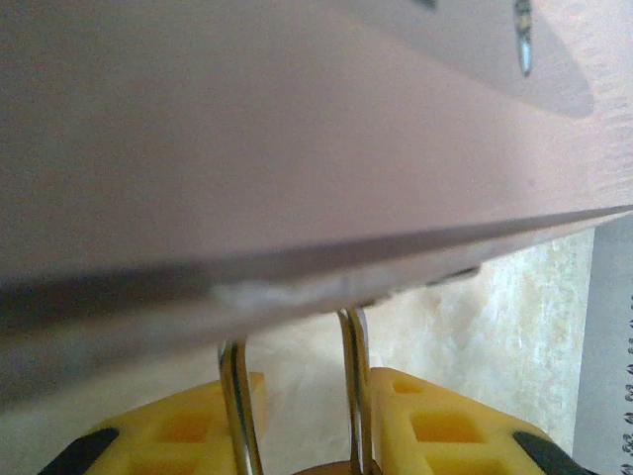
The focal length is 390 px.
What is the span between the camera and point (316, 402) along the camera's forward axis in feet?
0.46

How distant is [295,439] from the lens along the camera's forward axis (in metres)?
0.13

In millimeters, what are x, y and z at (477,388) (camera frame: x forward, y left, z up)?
(244, -105, -93)

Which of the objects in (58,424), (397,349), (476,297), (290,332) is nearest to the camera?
(58,424)

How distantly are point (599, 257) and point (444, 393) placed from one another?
636mm

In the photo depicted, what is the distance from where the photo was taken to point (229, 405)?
0.232 feet

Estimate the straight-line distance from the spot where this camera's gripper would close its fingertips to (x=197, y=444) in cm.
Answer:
3.9

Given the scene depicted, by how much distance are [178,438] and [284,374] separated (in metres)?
0.07

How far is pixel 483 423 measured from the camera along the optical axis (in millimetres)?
65

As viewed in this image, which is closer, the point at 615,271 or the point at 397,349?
the point at 397,349

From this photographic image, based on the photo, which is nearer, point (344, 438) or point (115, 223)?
point (115, 223)

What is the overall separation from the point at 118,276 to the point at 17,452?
40mm

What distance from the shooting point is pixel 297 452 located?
0.13 meters

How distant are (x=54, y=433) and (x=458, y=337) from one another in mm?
199

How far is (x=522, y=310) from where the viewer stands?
30.5cm

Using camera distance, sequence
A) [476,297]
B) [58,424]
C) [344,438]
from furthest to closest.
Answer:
[476,297], [344,438], [58,424]

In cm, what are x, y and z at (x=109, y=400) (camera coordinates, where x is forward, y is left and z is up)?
(9.1, 4.7, -3.8)

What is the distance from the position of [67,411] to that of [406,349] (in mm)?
140

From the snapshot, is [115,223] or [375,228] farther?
[375,228]

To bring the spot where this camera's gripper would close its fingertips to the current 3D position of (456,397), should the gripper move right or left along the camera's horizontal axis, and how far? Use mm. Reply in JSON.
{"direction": "right", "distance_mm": 27}

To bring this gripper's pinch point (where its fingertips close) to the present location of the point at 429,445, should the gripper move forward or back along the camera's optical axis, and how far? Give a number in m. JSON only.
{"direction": "back", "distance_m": 0.035}

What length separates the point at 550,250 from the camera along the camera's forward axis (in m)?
0.36

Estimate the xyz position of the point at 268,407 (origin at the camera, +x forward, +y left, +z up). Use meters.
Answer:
(0.124, 0.013, -0.053)

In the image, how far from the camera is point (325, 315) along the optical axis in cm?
14.4

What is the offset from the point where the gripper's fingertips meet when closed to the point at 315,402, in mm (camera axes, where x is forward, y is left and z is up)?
(46, -1, -24)

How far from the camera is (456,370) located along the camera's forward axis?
22.2 cm
